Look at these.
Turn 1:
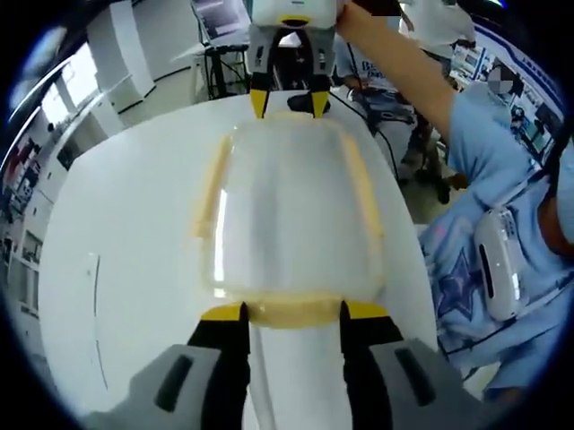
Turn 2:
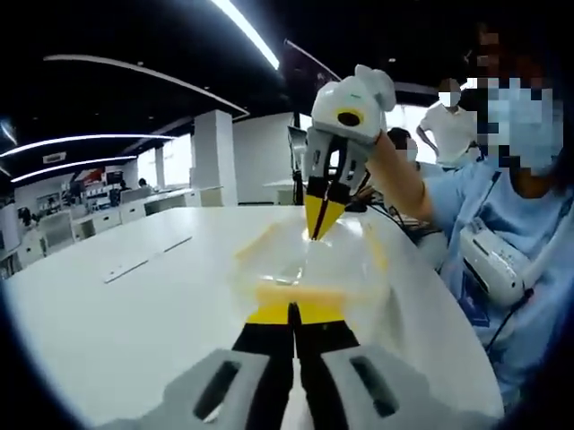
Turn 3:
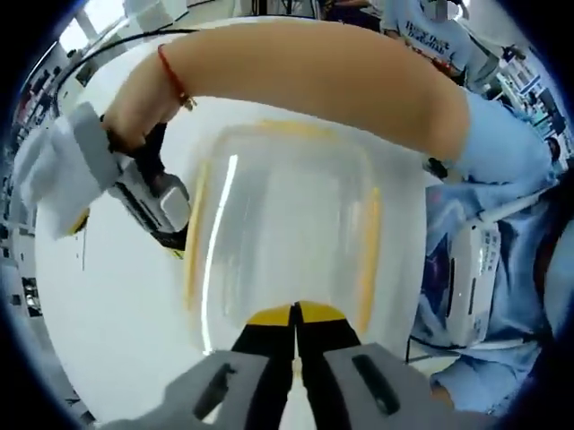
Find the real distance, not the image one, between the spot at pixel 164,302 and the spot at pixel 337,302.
22.9 cm
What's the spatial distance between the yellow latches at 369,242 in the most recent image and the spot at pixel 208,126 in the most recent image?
27.5 cm
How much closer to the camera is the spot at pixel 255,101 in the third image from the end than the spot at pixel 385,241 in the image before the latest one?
19.0 cm
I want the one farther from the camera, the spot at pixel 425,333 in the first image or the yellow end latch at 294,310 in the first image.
the spot at pixel 425,333 in the first image
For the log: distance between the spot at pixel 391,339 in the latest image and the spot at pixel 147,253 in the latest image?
36.6 cm
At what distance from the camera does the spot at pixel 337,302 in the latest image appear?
20.7 cm
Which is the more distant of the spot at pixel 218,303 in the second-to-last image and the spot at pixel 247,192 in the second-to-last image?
the spot at pixel 247,192 in the second-to-last image
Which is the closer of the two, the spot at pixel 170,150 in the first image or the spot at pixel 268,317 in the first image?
the spot at pixel 268,317 in the first image
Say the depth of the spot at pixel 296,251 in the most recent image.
21.5 cm
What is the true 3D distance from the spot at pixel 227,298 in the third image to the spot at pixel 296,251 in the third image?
10.2 cm
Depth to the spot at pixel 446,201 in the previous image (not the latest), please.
29.2 cm
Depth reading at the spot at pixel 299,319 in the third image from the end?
10.9 cm
